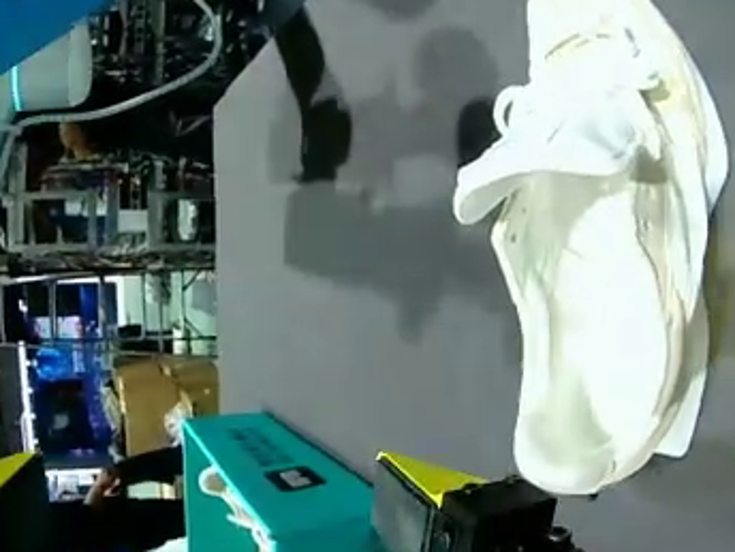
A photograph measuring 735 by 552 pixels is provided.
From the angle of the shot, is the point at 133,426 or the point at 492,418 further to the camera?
the point at 133,426

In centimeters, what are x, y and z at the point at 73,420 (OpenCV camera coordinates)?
(-392.7, 201.8, 501.5)

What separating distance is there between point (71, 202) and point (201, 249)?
2.682 feet

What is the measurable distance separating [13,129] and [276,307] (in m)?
0.450

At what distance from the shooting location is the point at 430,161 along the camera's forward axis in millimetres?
396

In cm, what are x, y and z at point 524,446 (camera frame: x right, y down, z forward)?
(7.5, 7.3, 18.6)

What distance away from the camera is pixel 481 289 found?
0.353 meters

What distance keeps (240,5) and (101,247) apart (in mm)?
1729

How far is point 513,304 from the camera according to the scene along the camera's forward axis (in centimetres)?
32.8

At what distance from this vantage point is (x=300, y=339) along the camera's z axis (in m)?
0.610

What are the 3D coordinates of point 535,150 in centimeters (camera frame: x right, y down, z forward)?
(5.4, -3.8, 13.2)

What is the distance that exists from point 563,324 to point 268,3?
267.3 centimetres

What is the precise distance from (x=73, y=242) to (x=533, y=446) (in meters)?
2.461

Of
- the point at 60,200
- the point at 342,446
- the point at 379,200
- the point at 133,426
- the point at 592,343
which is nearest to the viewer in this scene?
the point at 592,343

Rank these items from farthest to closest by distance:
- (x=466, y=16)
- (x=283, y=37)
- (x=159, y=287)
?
(x=159, y=287) > (x=283, y=37) > (x=466, y=16)

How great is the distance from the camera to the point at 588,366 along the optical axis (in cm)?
19.8

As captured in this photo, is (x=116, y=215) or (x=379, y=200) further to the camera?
(x=116, y=215)

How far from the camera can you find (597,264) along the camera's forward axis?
198 mm

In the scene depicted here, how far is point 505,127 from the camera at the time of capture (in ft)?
0.660

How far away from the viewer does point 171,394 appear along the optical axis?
2.813m

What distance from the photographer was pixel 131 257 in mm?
2334

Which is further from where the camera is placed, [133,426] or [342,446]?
[133,426]

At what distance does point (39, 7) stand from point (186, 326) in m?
3.945
